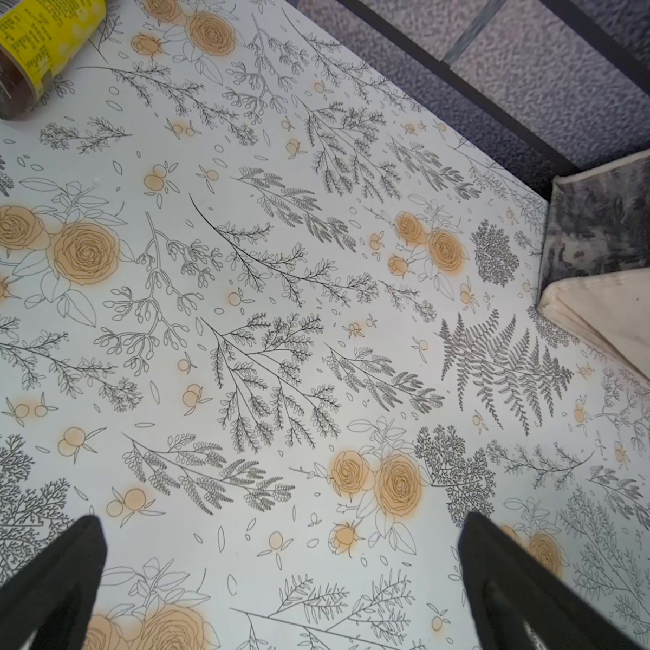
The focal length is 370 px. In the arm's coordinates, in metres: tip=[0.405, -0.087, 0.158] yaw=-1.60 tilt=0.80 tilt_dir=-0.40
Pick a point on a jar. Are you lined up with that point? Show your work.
Jar: pixel (21, 49)
Spot straight below the gripper: (194, 472)
Gap right in the picture ≈ -0.113 m
Gap up in the picture ≈ 0.214 m
Picture right, in the arm's axes = (cos(yaw), sin(yaw)) = (cos(-1.60), sin(-1.60)) = (-0.029, -1.000)
Picture up, in the arm's axes = (-sin(yaw), cos(yaw)) = (1.000, -0.029)
Move = gap right × picture right + gap up × picture up = -0.113 × (-0.029, -1.000) + 0.214 × (1.000, -0.029) = (0.217, 0.107) m
Goal = tip + move = (0.405, -0.087) + (0.217, 0.107) = (0.622, 0.020) m
Length of the move = √(0.217² + 0.107²) = 0.242 m
Lined up (within 0.02 m)? 0.242 ≥ 0.02, so no
